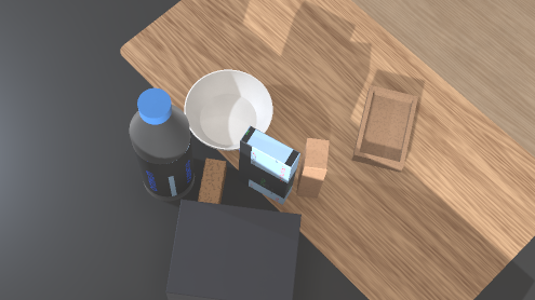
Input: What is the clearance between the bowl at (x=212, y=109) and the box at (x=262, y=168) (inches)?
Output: 0.5
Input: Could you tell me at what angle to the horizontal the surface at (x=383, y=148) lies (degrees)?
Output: 0
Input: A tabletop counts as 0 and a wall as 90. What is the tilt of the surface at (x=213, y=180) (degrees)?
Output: 0
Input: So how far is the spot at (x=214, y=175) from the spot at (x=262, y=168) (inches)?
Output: 2.4
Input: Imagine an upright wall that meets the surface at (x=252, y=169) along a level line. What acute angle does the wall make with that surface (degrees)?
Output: 0
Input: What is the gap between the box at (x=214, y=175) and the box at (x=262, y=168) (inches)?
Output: 0.6
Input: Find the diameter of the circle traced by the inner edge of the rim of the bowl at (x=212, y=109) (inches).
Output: 3.8
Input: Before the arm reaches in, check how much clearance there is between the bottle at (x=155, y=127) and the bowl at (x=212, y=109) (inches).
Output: 0.7
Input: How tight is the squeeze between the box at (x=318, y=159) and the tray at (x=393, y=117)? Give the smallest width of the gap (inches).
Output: 1.5
